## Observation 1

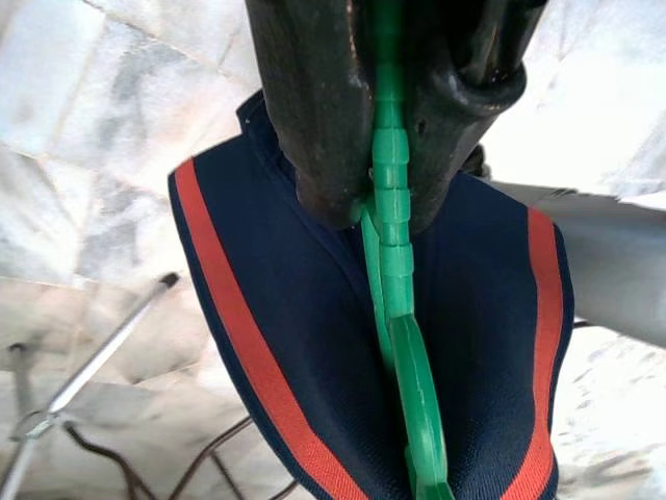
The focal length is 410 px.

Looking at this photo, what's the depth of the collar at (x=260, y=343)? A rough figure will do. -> About 12 centimetres.
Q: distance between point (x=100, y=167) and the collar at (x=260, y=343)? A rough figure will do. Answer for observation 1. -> About 81 centimetres.
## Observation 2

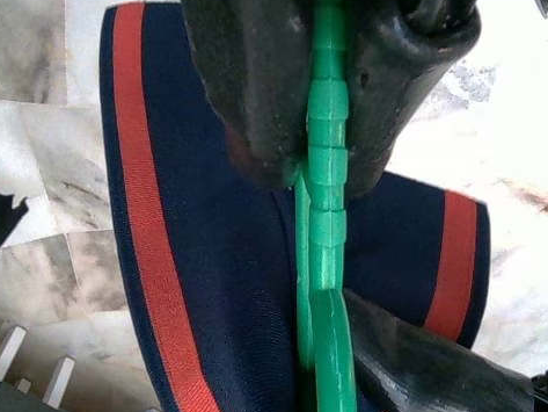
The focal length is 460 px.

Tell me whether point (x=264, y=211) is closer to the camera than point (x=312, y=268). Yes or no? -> No.
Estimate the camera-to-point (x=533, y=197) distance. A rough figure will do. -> About 100 centimetres.
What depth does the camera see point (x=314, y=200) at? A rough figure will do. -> About 7 centimetres.
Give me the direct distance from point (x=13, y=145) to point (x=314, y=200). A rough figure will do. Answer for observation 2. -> About 105 centimetres.
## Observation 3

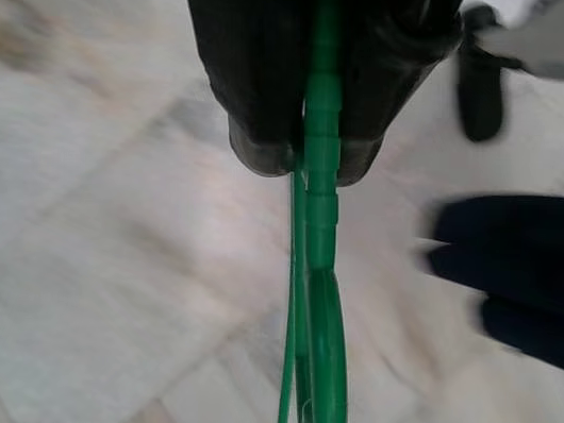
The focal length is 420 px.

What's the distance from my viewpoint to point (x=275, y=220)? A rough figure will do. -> About 64 centimetres.
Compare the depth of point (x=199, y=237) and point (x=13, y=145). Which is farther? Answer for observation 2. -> Point (x=13, y=145).
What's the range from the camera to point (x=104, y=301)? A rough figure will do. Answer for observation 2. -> About 127 centimetres.
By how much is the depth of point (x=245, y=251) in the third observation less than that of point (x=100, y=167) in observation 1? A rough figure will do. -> 13 centimetres.
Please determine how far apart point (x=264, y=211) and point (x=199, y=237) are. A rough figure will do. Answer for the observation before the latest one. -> About 2 centimetres.
